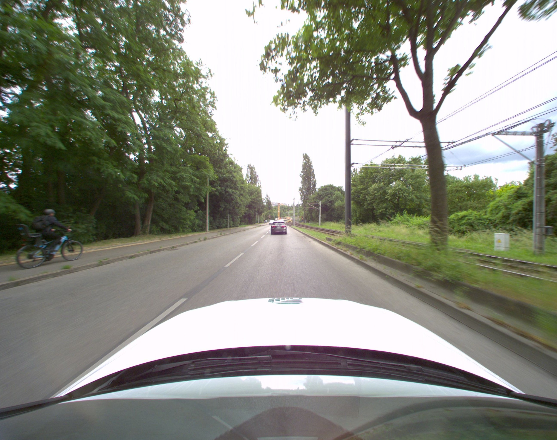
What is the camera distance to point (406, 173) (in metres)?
33.4

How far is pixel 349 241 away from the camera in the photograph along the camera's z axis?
10.1 m

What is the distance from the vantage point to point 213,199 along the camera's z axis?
3456 centimetres

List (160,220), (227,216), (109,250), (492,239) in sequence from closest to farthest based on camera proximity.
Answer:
(109,250), (492,239), (160,220), (227,216)

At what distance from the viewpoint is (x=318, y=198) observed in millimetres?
64235

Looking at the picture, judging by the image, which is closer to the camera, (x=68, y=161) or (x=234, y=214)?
(x=68, y=161)

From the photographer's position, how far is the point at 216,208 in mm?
32475

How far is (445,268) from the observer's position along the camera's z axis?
13.9 ft

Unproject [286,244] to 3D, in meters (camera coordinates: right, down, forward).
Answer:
(0.27, 1.67, 13.69)

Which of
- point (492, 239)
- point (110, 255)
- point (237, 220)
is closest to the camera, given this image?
point (110, 255)

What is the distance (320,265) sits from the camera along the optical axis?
23.1ft

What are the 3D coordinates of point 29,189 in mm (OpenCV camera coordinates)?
(-12924, -1477, 10636)

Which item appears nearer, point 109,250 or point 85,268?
point 85,268

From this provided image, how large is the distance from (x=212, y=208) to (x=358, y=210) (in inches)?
1148

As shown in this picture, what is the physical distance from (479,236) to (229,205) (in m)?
28.0

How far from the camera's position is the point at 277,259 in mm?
8280

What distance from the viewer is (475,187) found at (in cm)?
3024

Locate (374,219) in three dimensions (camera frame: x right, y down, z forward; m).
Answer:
(18.35, 0.13, 41.78)

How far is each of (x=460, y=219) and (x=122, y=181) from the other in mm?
28333

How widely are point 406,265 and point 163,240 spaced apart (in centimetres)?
1548

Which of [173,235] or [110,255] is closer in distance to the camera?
[110,255]

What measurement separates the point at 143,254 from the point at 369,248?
10102mm

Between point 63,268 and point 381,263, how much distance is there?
10.0 meters
